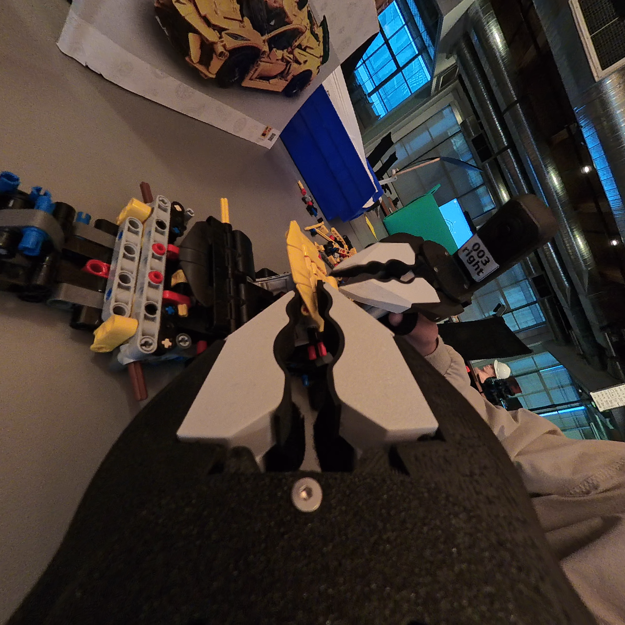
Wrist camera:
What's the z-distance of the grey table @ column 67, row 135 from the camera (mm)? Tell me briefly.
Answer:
Close to 142mm.
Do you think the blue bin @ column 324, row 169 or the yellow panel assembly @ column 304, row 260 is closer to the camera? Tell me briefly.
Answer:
That's the yellow panel assembly.
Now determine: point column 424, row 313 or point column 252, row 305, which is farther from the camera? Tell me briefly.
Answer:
Point column 424, row 313 is the more distant one.
